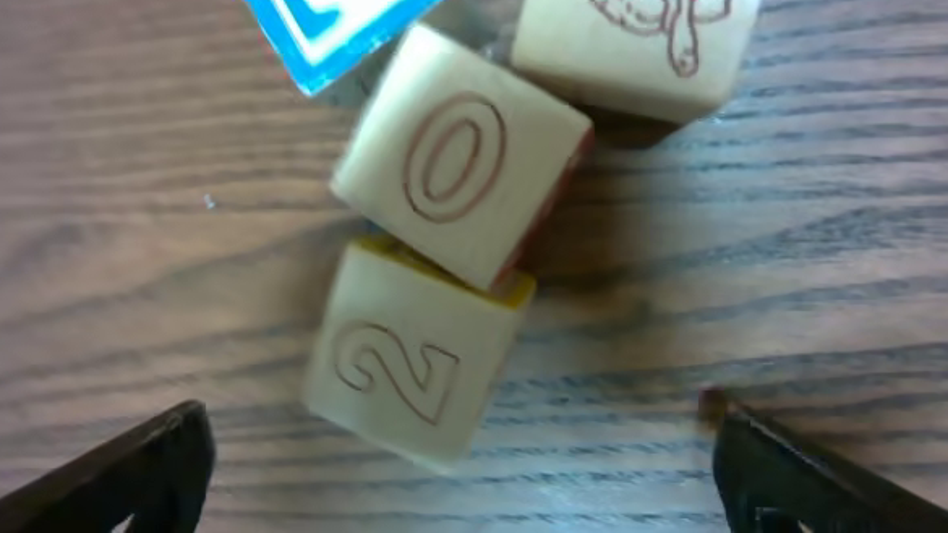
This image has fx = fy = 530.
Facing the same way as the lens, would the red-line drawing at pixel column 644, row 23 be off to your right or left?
Right.
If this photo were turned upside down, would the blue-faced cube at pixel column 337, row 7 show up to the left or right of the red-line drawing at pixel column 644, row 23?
Right.
